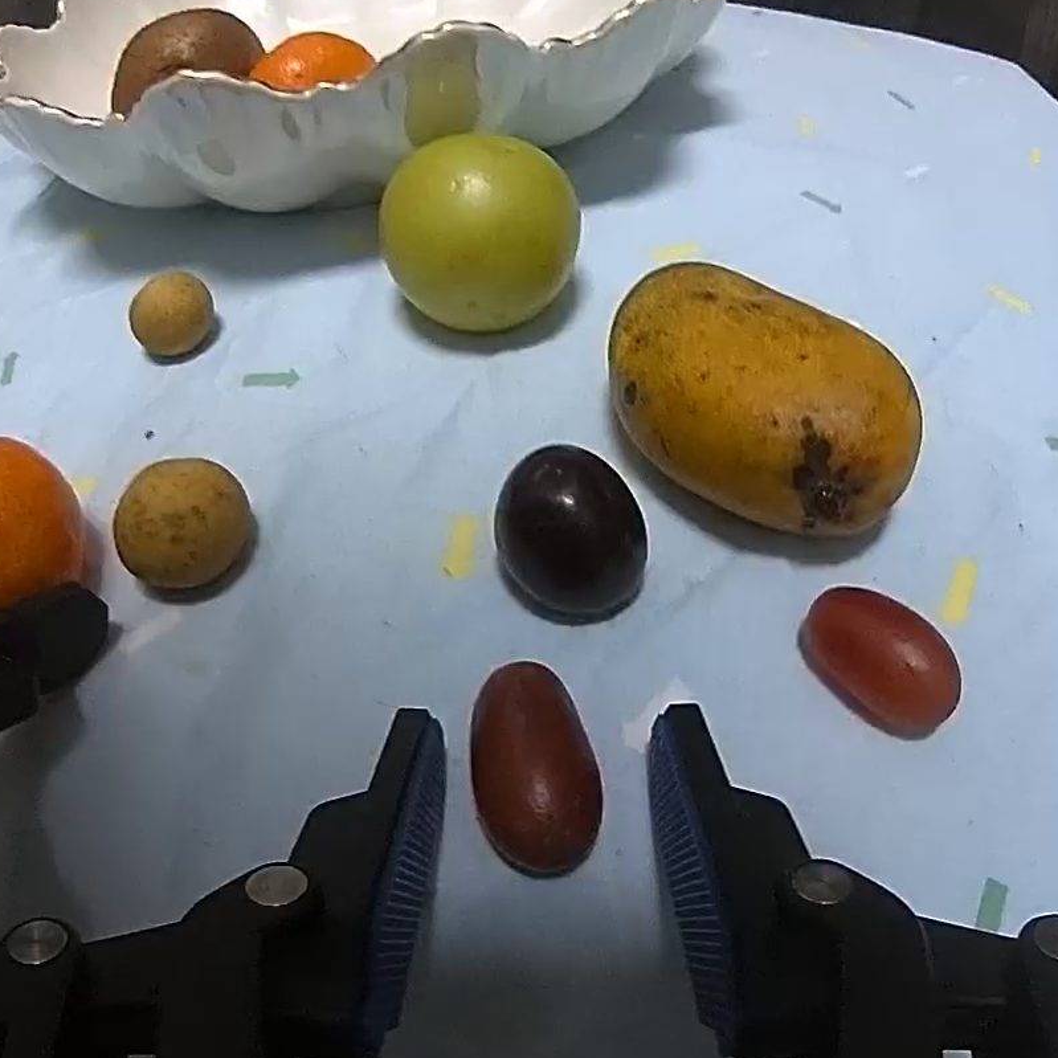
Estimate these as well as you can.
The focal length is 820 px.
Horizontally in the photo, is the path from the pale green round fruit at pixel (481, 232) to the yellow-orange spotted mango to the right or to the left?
right
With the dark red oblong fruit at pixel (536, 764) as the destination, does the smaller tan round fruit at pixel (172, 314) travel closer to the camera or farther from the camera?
closer
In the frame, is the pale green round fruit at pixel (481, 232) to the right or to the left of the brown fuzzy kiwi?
right
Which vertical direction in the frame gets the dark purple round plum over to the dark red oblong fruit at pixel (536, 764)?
down
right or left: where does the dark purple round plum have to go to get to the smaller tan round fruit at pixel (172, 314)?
left
